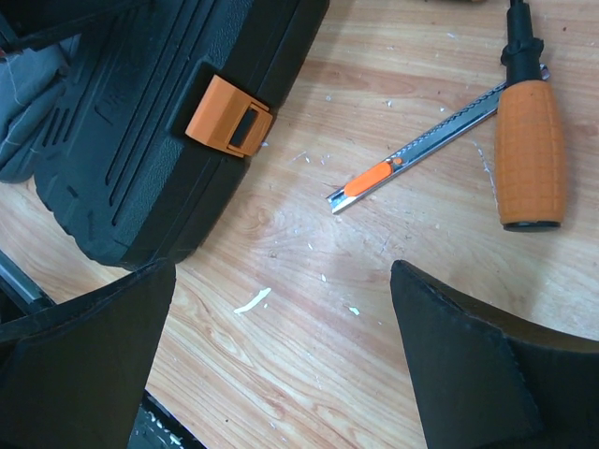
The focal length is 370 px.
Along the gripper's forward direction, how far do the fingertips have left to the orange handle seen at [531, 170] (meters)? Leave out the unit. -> 0.030
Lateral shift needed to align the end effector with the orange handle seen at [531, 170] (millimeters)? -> right 103
